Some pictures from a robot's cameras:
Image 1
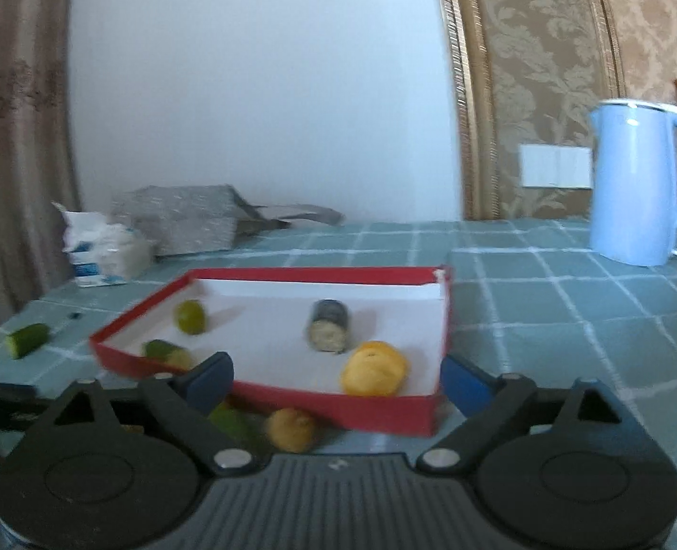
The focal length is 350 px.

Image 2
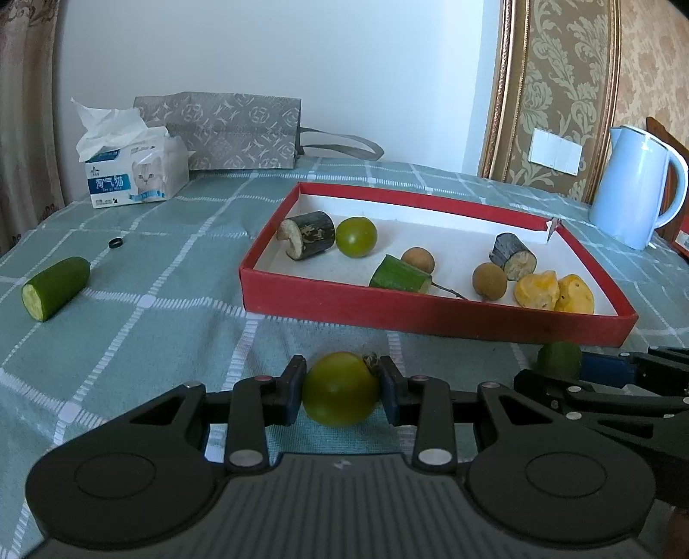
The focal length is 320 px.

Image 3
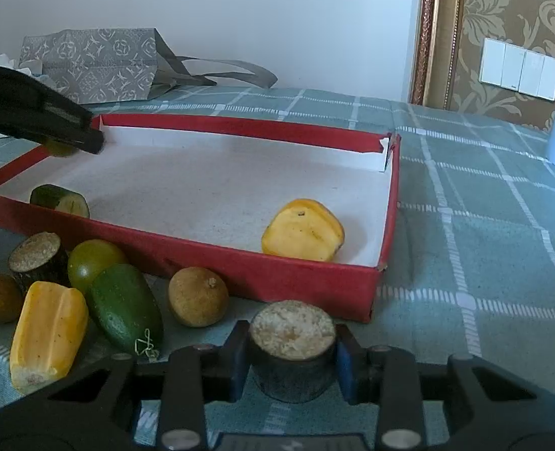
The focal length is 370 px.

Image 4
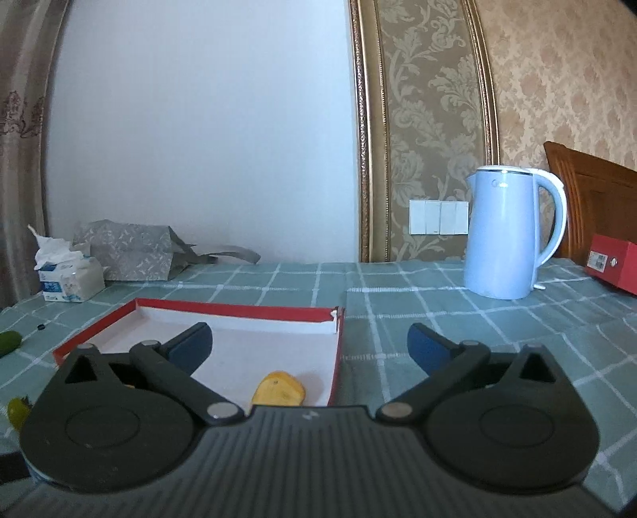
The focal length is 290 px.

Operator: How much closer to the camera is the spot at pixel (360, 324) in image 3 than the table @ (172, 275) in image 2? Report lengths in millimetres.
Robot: 53
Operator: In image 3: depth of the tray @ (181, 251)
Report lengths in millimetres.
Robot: 184
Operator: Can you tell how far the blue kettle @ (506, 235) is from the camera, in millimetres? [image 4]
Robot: 440
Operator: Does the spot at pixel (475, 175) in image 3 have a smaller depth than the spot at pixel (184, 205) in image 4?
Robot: Yes
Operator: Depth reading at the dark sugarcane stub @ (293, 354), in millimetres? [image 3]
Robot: 116
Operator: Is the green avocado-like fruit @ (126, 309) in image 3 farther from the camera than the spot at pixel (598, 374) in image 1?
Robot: No
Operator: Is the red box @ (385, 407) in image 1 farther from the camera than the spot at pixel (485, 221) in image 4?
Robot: No
